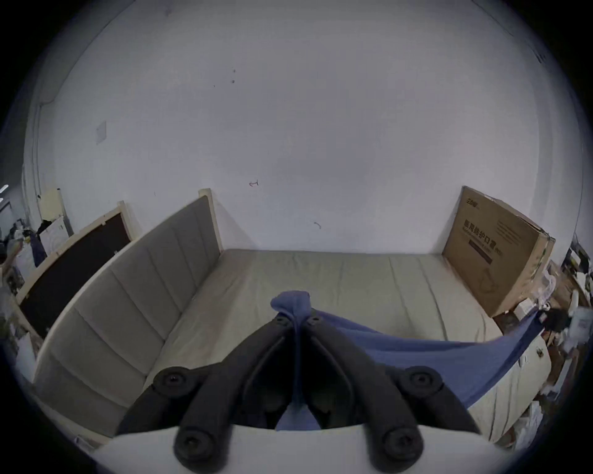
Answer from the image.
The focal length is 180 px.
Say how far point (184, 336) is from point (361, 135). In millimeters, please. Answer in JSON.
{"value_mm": 1135}

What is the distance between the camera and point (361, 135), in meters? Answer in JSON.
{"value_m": 0.697}

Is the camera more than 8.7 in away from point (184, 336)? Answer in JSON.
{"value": true}

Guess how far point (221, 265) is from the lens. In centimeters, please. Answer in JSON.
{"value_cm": 89.0}

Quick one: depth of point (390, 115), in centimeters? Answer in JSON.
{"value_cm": 62.6}

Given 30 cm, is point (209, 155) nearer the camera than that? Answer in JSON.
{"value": false}

